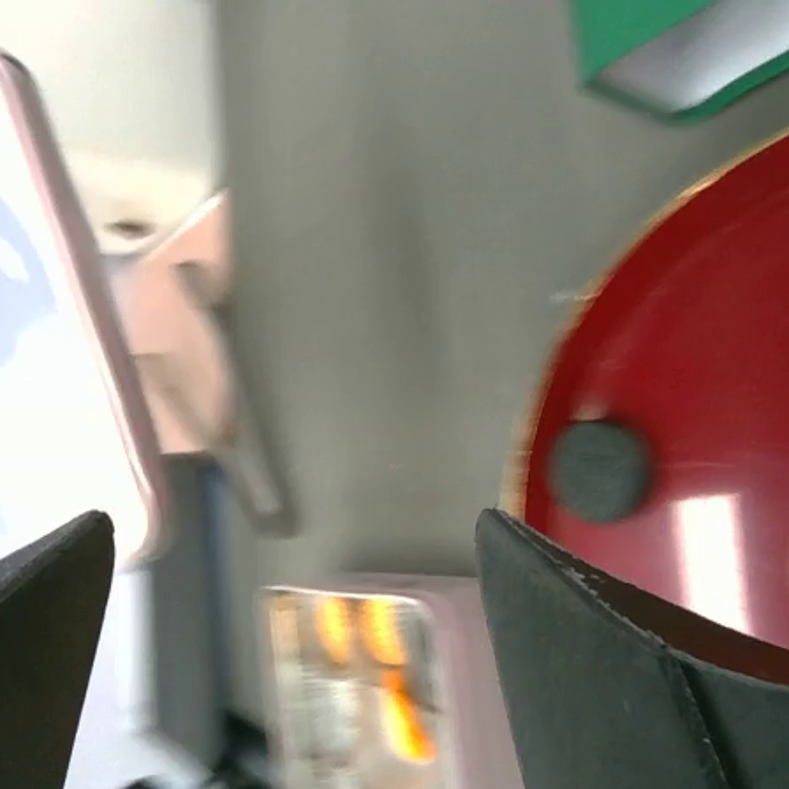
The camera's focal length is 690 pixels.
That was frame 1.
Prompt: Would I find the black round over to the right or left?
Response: right

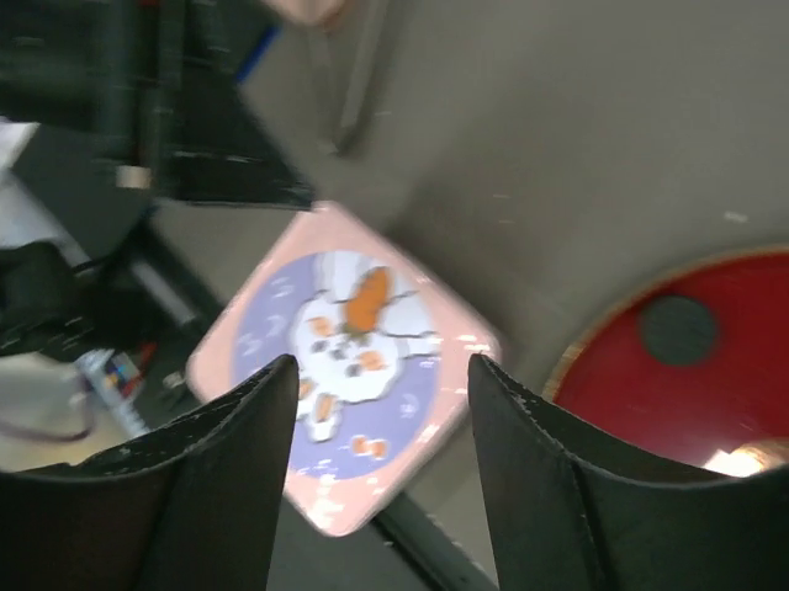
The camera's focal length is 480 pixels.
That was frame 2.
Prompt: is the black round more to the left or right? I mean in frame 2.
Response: right

